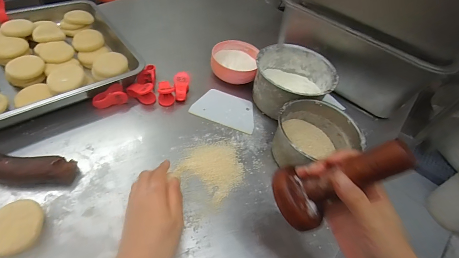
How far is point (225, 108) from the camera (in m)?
0.516
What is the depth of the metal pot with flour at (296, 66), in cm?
52.4
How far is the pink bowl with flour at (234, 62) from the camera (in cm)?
57.7
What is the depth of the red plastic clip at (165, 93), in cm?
50.9
